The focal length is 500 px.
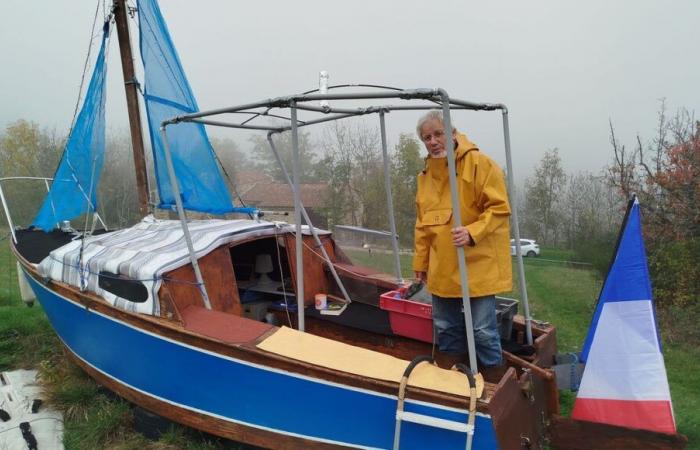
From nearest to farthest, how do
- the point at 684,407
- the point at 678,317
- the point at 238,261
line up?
the point at 684,407 → the point at 238,261 → the point at 678,317

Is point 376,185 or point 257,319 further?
point 376,185

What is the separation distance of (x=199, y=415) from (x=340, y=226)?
2652mm

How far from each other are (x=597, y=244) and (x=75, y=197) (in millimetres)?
14080

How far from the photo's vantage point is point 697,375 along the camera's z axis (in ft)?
16.4

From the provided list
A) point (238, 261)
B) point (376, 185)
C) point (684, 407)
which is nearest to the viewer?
point (684, 407)

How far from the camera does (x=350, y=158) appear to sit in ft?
48.9

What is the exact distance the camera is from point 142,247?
4.21m

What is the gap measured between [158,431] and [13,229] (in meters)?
4.34

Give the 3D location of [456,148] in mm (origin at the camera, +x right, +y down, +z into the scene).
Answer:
(615, -442, 2910)

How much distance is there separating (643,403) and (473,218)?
5.17ft

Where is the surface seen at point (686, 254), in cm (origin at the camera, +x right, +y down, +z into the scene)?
(565, 50, 846)

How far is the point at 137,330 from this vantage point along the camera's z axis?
365 cm

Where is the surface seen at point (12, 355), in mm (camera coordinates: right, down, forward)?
(-3891, 1505, 5812)

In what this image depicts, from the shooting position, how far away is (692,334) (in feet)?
21.6

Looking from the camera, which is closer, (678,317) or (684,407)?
(684,407)

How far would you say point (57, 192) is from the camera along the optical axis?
6.19 metres

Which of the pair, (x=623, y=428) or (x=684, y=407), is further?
(x=684, y=407)

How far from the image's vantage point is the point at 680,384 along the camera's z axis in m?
4.85

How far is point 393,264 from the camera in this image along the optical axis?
17.4 feet

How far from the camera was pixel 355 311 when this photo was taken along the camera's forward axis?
4691 mm

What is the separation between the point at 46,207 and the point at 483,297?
5823 mm

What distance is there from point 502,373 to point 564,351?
119 inches
